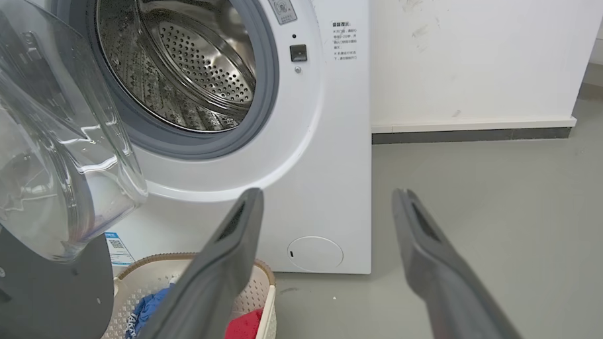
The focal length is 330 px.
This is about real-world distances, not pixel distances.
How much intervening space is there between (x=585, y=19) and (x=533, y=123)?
31.5cm

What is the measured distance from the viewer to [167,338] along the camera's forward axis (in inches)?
2.56

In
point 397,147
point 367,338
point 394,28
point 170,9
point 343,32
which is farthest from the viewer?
point 397,147

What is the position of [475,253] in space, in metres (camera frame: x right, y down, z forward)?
(0.393, 0.190, 0.713)

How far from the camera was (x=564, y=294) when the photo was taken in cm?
59.6

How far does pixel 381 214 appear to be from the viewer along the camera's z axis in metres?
0.862

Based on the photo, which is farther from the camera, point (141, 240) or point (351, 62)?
point (141, 240)

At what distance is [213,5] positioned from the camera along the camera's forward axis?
806mm

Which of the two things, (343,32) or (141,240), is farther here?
(141,240)

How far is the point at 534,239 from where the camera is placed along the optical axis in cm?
71.8

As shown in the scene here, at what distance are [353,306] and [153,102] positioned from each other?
581 mm

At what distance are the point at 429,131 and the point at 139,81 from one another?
2.828ft

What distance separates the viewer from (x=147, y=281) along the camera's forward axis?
2.085ft

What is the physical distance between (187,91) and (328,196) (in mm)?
556

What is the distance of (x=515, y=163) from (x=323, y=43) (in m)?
0.839

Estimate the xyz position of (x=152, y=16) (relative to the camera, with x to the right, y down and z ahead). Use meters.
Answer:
(-0.370, -0.381, 0.842)

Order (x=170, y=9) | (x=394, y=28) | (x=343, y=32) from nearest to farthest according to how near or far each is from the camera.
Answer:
(x=343, y=32), (x=170, y=9), (x=394, y=28)

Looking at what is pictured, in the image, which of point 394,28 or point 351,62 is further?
point 394,28

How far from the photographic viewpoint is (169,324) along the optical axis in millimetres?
67

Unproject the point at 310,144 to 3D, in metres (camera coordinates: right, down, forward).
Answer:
(0.013, -0.040, 0.512)

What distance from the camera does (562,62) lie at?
36.31 inches

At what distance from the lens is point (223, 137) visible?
0.564m

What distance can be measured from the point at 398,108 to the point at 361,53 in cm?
69.5
